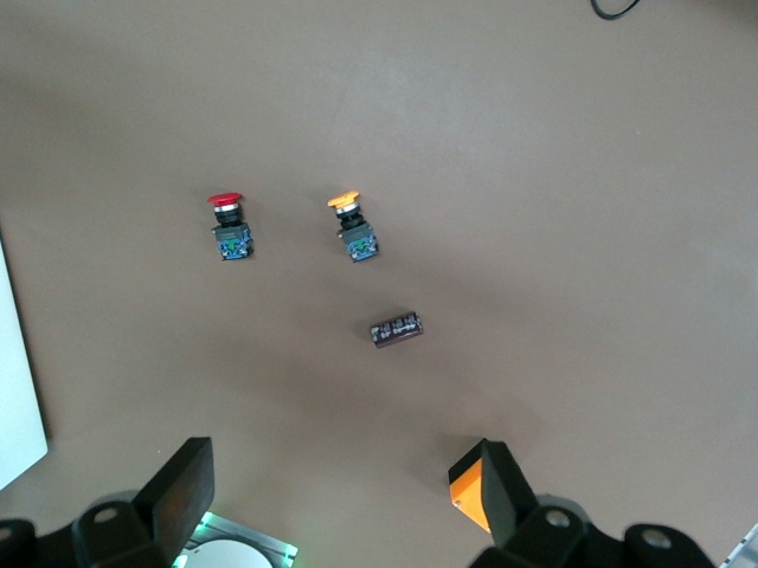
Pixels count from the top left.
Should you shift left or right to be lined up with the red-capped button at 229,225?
Hmm, left.
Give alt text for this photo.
A robot gripper's view of a few small electrical parts lying on a plain grey-brown surface.
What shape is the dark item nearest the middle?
It is a short cylinder.
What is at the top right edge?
Part of a black cable
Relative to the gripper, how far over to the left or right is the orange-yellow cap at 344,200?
0.029 meters to the left, approximately.
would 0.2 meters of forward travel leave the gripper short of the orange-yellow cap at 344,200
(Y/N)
Y.
